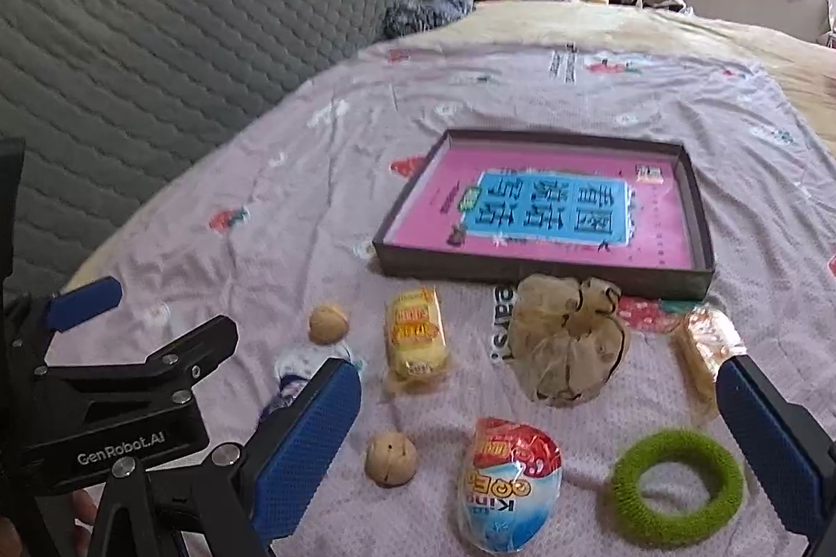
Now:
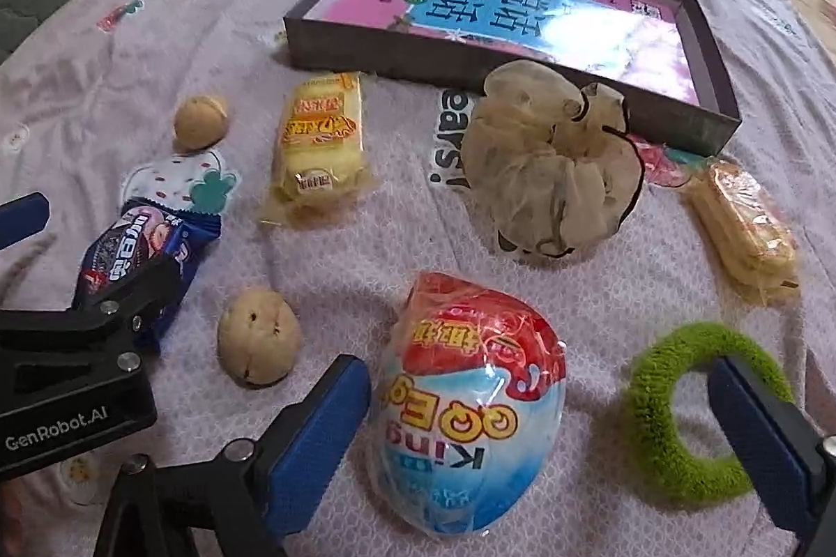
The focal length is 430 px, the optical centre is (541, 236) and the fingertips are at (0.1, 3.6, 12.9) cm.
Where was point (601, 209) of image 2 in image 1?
[596, 367]
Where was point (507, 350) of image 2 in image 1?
[524, 454]
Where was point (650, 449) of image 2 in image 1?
[630, 510]
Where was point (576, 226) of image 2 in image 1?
[579, 380]
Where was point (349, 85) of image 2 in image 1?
[430, 298]
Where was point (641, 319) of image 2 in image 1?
[629, 432]
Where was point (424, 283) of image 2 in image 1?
[483, 423]
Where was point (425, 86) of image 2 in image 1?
[482, 284]
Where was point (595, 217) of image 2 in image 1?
[591, 373]
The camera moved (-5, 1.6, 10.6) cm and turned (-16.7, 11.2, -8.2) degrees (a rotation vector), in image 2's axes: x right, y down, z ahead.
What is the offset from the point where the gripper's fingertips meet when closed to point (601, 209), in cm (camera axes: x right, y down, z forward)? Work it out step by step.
Match in image 1: (596, 367)
Lens distortion: small
With the camera's turn undone = (596, 367) rotated by (16.7, -11.2, 8.2) degrees = (501, 238)
Disparity in x = 501 − 601 = -100 px
Pixels from centre = 501 − 541 = -40 px
Depth = (focal length × move right − pixels from centre × move ahead) ÷ disparity = (430 × (-5) − (-40) × 10.6) ÷ (-100) = (-2150 − (-424)) ÷ (-100) = -1726 ÷ (-100) = 17.3 cm
Right of the camera = (x − centre x) × depth ÷ focal length = (601 − 541) × 17.3 ÷ 430 = 2.4 cm
Down from the camera = (y − centre y) × depth ÷ focal length = (209 − 236) × 17.3 ÷ 430 = -1.1 cm
Offset = (right, down, depth) − fingertips = (2.4, -1.1, 17.3) − (0.1, 3.6, 12.9) = (2.3, -4.7, 4.4) cm
Between the fingers? no
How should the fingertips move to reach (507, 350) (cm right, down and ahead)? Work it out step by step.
Match in image 1: (524, 454)
Lens distortion: significant, but it mostly cancels in the depth
With the camera's turn undone = (524, 454) rotated by (16.7, -11.2, 8.2) degrees = (423, 308)
Disparity in x = 423 − 507 = -84 px
Pixels from centre = 423 − 541 = -118 px
Depth = (focal length × move right − pixels from centre × move ahead) ÷ disparity = (430 × (-5) − (-118) × 10.6) ÷ (-84) = (-2150 − (-1250.8)) ÷ (-84) = -899.2 ÷ (-84) = 10.7 cm
Right of the camera = (x − centre x) × depth ÷ focal length = (507 − 541) × 10.7 ÷ 430 = -0.8 cm
Down from the camera = (y − centre y) × depth ÷ focal length = (350 − 236) × 10.7 ÷ 430 = 2.8 cm
Offset = (right, down, depth) − fingertips = (-0.8, 2.8, 10.7) − (0.1, 3.6, 12.9) = (-0.9, -0.8, -2.2) cm
Between the fingers? maybe
